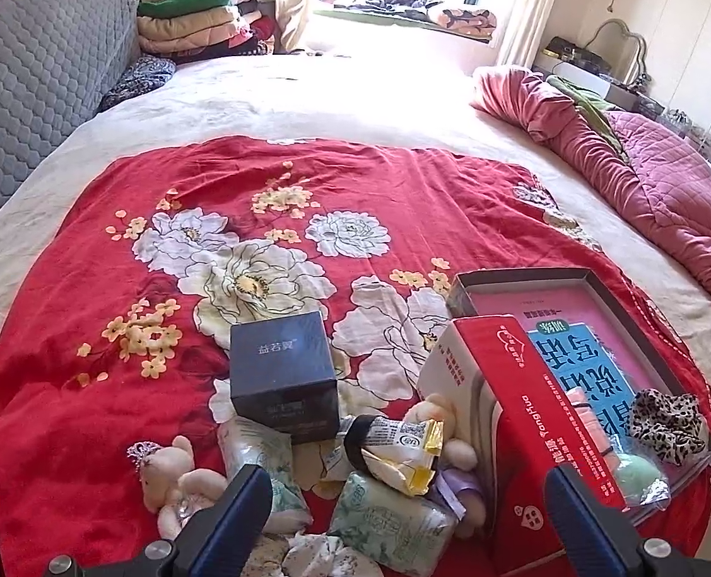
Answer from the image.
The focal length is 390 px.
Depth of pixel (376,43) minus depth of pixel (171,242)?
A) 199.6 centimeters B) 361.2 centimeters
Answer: A) 199.6 centimeters
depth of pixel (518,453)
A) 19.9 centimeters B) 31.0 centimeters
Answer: A) 19.9 centimeters
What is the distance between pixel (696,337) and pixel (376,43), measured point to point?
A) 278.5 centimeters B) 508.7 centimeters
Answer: A) 278.5 centimeters
